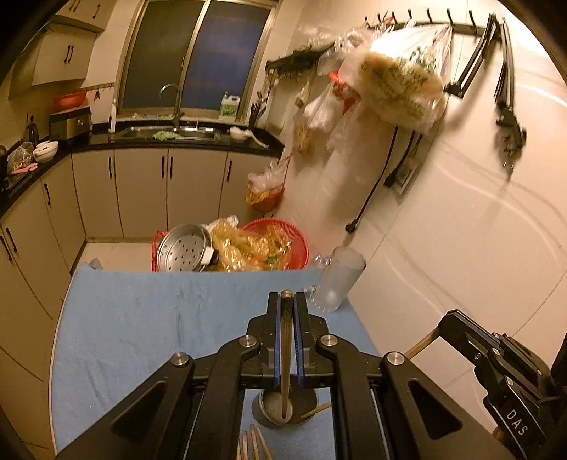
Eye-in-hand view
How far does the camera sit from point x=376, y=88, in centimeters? 35.3 cm
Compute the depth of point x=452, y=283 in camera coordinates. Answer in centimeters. 37.8 cm
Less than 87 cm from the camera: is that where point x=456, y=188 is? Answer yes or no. Yes
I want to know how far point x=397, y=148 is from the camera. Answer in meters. 0.507 m
